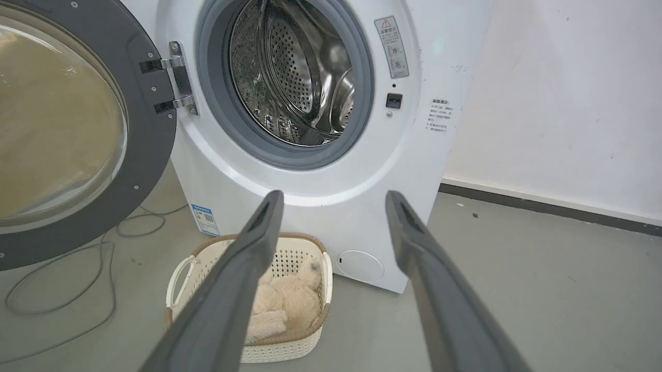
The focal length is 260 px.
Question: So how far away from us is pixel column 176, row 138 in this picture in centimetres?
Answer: 59.5 centimeters

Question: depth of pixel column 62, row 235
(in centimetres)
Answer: 41.9 centimeters

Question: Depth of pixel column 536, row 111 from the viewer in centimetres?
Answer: 77.3 centimeters

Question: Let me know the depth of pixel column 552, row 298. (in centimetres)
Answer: 65.6 centimeters

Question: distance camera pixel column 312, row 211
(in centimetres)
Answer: 57.4 centimeters

